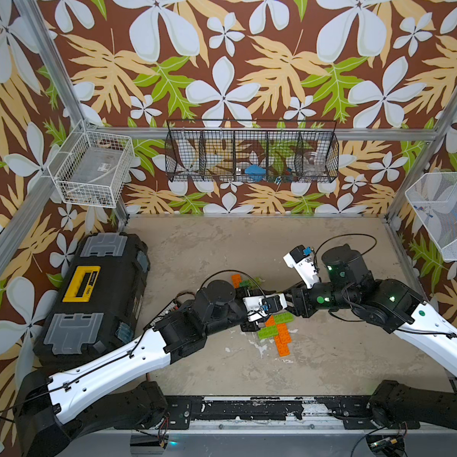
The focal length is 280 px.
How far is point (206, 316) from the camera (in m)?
0.523
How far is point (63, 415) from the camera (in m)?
0.405
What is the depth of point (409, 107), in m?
0.907
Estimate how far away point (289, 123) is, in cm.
94.4
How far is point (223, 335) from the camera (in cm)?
89.3
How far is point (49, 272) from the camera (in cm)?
79.5
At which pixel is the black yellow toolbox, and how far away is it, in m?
(95, 314), 0.751 m
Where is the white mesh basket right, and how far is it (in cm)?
(454, 208), 89.4 cm
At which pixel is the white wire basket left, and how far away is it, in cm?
(90, 169), 86.7 cm
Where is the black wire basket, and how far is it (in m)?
(291, 151), 0.988 m
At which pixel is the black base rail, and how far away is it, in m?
(355, 412), 0.755 m
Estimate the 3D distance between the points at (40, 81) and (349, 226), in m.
1.166
